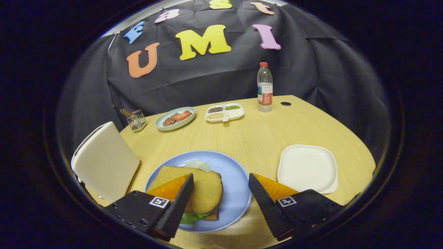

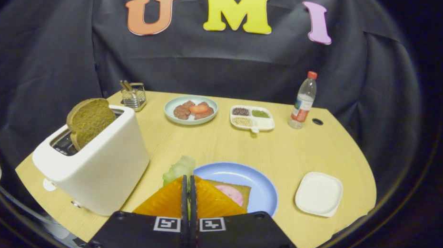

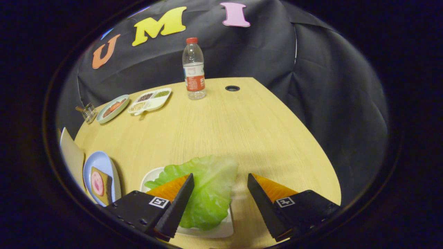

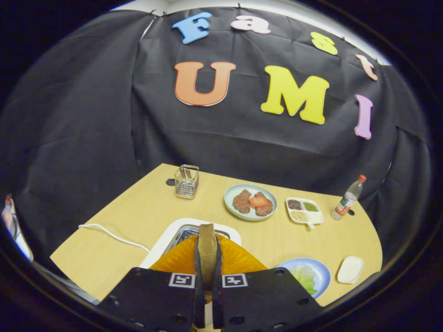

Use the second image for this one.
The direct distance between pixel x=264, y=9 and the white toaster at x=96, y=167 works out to 95.9 centimetres.
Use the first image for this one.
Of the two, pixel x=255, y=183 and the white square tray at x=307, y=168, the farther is the white square tray at x=307, y=168.
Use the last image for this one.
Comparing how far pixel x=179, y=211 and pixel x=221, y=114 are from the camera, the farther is pixel x=221, y=114.
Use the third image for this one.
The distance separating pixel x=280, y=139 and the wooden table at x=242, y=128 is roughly 9.3 centimetres.
